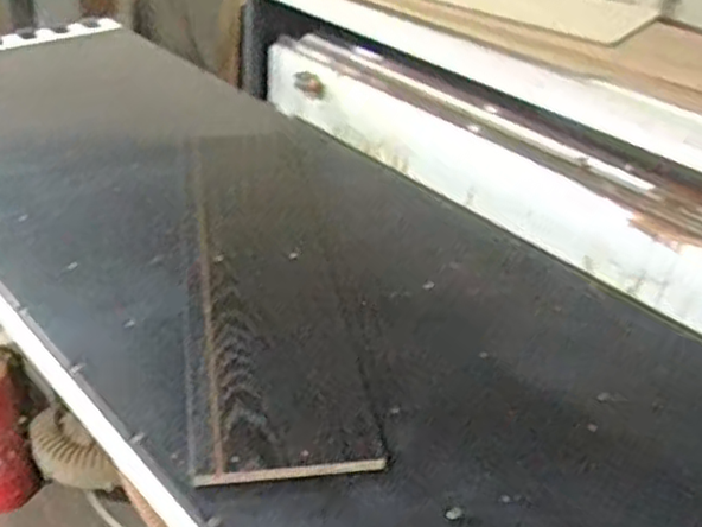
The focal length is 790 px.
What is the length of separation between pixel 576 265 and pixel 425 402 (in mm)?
626

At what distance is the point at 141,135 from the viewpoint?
1.183 m

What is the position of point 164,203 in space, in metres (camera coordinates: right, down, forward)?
(-0.246, -0.079, 1.028)

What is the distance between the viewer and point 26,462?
1567mm

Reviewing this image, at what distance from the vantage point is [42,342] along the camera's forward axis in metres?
0.840

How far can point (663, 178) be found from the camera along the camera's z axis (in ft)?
4.075

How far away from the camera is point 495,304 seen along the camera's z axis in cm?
93.4

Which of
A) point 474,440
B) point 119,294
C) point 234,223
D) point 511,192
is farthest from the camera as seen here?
point 511,192

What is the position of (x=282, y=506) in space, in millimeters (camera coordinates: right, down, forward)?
(-59, 210, 679)

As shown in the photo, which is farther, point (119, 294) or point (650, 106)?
point (650, 106)

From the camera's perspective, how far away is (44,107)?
48.96 inches

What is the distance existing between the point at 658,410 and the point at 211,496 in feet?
1.532

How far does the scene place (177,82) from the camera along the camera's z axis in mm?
1324

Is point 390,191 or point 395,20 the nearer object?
point 390,191

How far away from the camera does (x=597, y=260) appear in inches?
51.41

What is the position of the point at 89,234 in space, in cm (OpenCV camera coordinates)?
(-32.8, -3.6, 97.6)

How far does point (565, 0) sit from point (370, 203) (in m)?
0.807

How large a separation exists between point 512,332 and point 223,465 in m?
0.370

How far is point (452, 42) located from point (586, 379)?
2.380ft

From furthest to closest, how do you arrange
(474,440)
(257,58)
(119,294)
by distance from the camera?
(257,58) → (119,294) → (474,440)

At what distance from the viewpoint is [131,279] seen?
91.3 cm

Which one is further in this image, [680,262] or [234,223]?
[680,262]

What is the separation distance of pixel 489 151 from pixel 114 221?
66.6 centimetres
